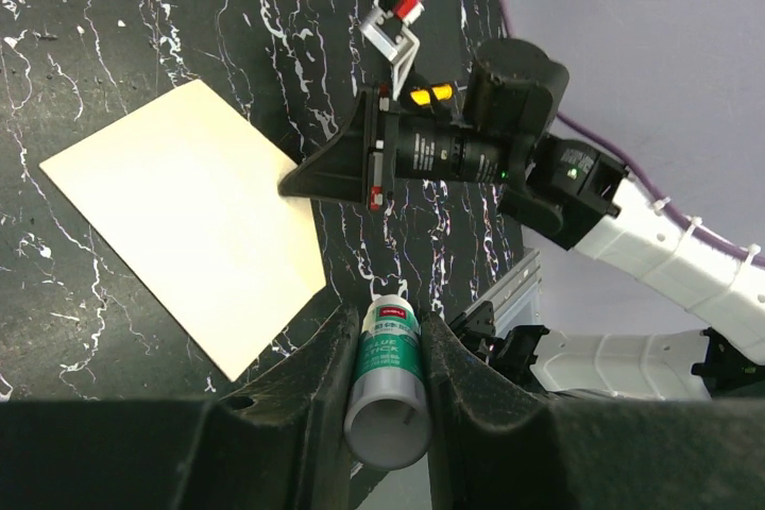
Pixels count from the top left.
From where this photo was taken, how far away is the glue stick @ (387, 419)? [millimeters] 103 mm
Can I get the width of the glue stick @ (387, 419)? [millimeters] 16 mm
